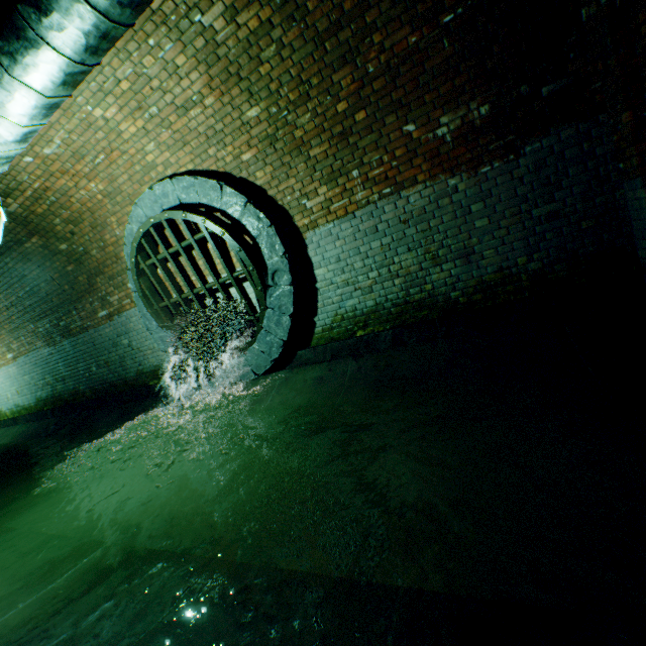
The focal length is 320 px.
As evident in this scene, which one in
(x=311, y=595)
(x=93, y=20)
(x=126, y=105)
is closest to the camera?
(x=311, y=595)

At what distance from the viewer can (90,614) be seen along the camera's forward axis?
6.31 feet

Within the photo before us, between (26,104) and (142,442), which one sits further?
(142,442)

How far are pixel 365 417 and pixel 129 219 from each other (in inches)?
196

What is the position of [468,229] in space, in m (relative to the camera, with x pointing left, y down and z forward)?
(-1.72, -1.10, 3.80)

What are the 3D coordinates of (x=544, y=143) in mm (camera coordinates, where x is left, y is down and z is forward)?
(-2276, -1841, 3318)

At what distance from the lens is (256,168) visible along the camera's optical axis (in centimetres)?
454

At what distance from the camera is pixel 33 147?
4.58 m

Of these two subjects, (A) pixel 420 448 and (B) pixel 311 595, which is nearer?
(B) pixel 311 595

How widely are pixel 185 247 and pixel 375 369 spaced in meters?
3.45

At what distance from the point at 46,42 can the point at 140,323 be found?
504cm

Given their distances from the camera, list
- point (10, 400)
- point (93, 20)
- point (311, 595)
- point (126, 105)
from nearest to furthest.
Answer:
point (311, 595) < point (93, 20) < point (126, 105) < point (10, 400)

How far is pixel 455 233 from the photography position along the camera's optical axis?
152 inches

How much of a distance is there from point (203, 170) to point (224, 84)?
3.97 feet

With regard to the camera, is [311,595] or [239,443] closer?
[311,595]

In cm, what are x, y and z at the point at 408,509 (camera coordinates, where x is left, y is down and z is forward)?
(-56, 123, 214)

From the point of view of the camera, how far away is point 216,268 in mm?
5082

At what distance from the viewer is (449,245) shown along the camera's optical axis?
393 centimetres

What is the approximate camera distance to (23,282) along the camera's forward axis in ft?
24.5

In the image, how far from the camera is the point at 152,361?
6.82 m

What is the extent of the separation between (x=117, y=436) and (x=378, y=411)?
518 cm

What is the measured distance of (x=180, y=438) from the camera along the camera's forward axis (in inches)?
186

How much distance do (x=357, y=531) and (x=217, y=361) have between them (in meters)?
4.19
